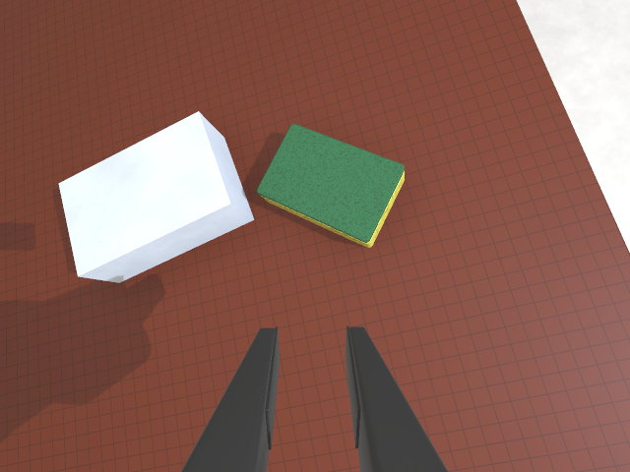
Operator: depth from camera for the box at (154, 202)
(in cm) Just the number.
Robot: 33.7
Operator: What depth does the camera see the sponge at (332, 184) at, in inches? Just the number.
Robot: 13.0
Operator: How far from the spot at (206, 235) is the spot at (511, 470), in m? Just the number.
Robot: 0.302
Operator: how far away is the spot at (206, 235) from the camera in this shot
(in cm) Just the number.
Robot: 36.1
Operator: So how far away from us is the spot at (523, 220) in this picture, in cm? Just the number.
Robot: 31.6
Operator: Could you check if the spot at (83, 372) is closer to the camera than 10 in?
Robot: no
